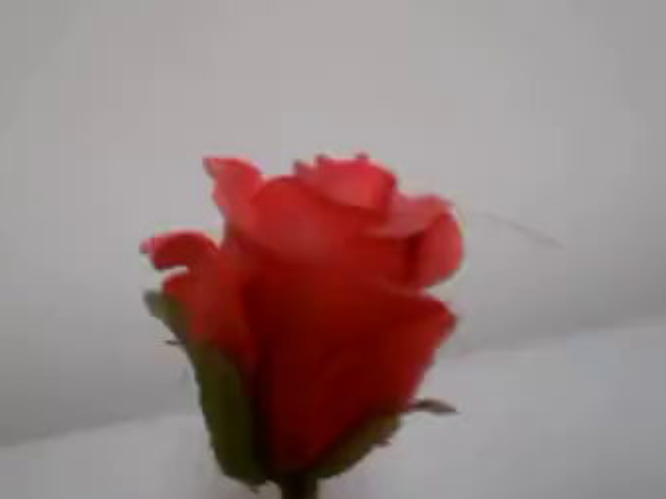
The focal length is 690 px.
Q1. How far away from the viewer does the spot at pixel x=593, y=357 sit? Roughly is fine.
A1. 39 cm

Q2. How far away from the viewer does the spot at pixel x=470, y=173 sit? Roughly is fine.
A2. 40 cm

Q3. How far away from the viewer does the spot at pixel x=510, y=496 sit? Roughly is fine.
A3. 33 cm

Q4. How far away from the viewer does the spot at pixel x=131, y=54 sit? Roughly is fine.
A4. 35 cm

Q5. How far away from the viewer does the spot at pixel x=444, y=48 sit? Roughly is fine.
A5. 37 cm

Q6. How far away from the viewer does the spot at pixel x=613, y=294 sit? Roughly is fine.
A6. 45 cm

